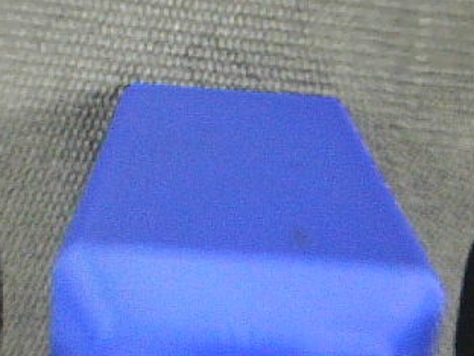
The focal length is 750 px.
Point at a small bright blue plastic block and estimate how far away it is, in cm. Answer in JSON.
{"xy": [249, 300], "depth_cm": 8.7}
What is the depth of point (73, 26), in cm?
15.1
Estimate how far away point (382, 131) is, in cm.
15.8
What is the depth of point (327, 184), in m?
0.113
